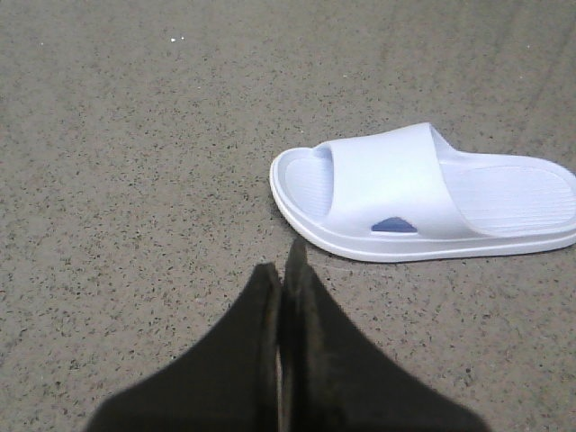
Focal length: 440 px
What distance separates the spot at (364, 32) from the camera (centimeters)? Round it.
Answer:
The depth is 54 cm.
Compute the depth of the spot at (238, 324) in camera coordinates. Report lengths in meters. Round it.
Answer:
That's 0.09 m.
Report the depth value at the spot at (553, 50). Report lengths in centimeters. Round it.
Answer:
It's 52 cm away.
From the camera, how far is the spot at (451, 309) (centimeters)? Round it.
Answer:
Approximately 29 cm.
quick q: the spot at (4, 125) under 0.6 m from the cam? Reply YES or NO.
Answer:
YES
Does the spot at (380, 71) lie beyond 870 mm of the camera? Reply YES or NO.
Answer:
NO
